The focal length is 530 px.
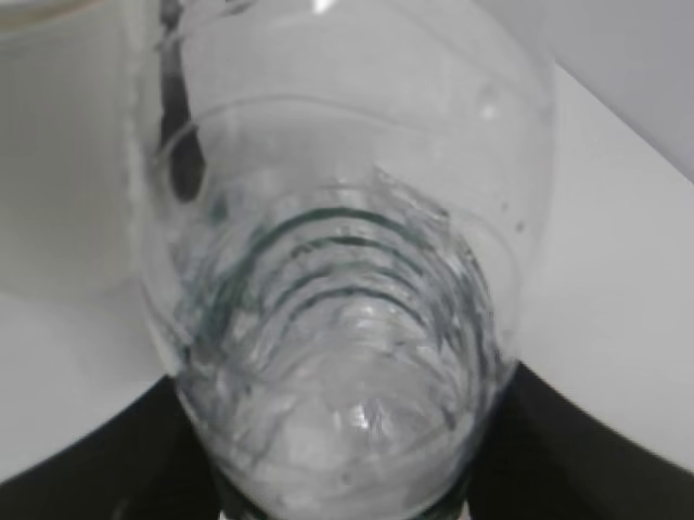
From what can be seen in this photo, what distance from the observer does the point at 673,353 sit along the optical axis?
27.6cm

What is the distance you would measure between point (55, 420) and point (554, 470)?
0.607 ft

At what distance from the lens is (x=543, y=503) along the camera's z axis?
0.068 meters

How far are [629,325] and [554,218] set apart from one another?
77 millimetres

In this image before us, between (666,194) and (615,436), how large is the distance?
34.7cm

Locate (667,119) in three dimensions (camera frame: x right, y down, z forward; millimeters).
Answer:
(222, -84, 374)

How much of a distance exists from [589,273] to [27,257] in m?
0.282

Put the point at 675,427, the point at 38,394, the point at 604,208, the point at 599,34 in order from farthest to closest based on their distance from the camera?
the point at 599,34 > the point at 604,208 > the point at 675,427 > the point at 38,394

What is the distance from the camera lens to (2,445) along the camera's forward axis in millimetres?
184

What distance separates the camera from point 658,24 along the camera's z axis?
0.359 metres

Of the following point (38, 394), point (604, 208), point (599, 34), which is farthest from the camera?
point (599, 34)

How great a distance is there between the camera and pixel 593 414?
0.242m

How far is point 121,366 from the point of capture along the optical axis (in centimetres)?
21.1

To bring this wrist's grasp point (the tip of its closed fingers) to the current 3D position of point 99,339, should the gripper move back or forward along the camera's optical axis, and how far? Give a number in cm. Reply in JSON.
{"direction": "forward", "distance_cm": 9.5}

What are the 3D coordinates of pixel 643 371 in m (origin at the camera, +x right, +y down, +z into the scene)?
(0.145, 0.064, 0.264)

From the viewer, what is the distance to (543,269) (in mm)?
296

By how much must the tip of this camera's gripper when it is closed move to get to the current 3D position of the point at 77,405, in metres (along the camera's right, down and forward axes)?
(-0.099, 0.036, 0.077)

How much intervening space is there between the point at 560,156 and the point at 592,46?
0.102m

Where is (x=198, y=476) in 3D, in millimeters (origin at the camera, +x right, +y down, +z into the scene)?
(-24, 37, 84)

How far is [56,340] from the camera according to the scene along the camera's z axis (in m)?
0.212

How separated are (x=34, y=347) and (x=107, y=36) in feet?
0.397

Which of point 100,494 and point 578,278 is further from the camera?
point 578,278

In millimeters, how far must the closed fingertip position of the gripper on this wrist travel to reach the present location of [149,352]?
125

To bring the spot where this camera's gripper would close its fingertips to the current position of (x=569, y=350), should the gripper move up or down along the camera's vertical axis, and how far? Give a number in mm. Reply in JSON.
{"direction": "down", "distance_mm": 29}

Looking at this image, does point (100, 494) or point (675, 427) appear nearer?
point (100, 494)

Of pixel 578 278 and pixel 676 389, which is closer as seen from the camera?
pixel 676 389

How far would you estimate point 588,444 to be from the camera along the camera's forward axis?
7.2 centimetres
